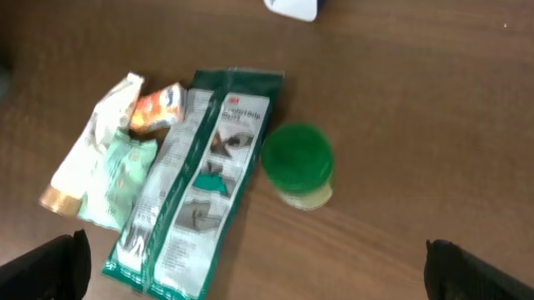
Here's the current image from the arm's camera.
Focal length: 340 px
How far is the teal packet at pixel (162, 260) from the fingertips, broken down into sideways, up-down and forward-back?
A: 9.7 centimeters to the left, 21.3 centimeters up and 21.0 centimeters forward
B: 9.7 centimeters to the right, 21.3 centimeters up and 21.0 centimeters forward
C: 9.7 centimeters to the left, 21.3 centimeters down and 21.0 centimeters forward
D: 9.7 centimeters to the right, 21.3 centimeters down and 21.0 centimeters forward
C
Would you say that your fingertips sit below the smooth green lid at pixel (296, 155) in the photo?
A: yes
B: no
A
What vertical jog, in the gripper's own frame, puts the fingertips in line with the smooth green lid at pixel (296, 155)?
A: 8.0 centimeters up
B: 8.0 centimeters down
B
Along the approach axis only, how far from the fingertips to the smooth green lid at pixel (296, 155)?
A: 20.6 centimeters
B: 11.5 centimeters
A
